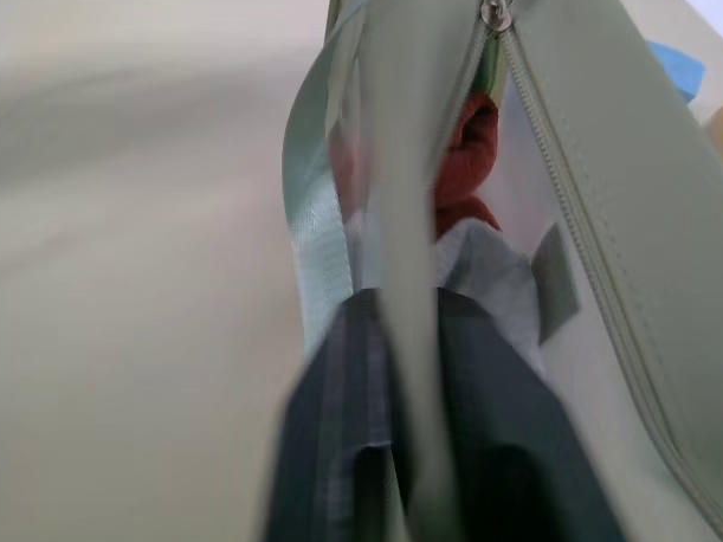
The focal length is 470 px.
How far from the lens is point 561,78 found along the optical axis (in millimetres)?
86

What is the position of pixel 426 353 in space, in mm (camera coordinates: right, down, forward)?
(9, 12, 68)

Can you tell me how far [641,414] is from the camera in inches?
2.93

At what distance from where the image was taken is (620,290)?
0.076m

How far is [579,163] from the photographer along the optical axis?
8.3 cm

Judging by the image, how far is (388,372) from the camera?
6.4cm

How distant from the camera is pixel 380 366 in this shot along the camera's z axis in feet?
0.206

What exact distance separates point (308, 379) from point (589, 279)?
0.162 feet

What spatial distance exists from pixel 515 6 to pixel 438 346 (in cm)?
6.8

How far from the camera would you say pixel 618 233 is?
3.10 inches

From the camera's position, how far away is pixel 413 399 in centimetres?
6.6

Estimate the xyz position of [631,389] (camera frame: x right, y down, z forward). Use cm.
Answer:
(4.2, 1.8, 7.3)

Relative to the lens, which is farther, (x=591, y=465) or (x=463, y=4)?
(x=463, y=4)

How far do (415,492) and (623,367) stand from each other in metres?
0.039

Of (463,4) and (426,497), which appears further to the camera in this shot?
(463,4)

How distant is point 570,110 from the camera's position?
0.085 m

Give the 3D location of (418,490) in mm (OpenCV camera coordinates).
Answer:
(8, 30, 63)

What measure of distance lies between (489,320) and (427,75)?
0.152 feet

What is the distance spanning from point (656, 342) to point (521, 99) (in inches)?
1.96

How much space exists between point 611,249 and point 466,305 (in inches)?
1.09
